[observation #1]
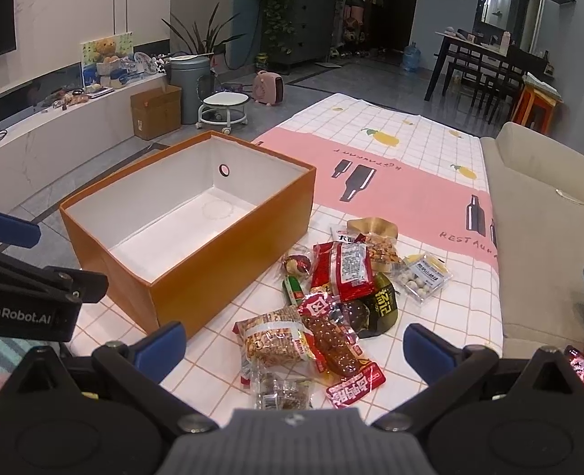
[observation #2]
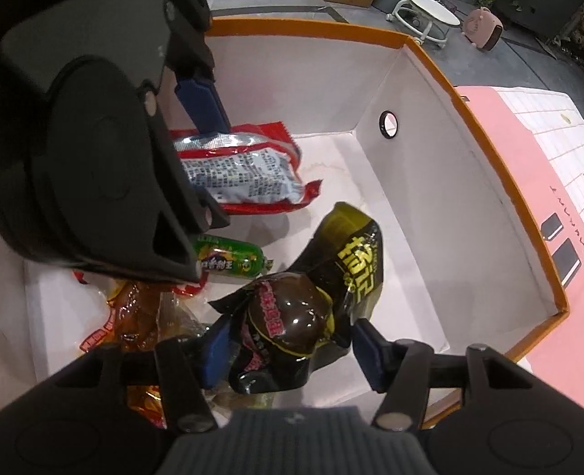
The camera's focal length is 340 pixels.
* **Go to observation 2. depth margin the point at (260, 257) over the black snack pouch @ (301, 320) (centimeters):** 8.1
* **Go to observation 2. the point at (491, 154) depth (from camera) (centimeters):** 17.2
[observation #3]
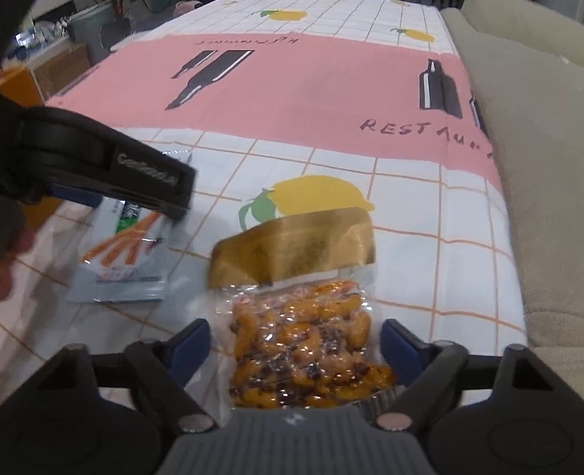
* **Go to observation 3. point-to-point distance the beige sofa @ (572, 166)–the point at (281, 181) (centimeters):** 28.6
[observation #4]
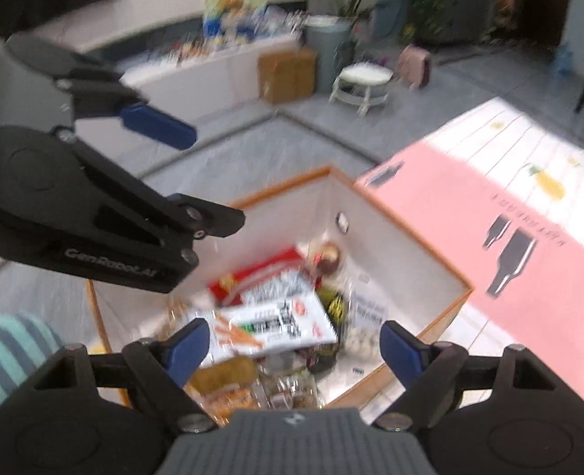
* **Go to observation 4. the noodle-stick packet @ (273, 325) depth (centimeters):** 31.8
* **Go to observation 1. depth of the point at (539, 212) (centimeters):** 69.4
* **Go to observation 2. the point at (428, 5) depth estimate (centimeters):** 115.7
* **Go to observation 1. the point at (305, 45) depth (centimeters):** 320.1
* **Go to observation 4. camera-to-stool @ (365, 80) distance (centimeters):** 147.2
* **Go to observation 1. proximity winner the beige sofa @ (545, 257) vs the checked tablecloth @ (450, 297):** checked tablecloth
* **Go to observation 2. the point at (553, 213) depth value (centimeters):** 35.8
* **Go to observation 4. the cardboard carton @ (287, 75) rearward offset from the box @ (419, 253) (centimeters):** 123.6
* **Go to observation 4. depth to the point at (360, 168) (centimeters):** 125.7
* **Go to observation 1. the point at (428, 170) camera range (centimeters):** 78.1
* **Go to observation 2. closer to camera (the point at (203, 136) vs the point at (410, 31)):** point at (203, 136)
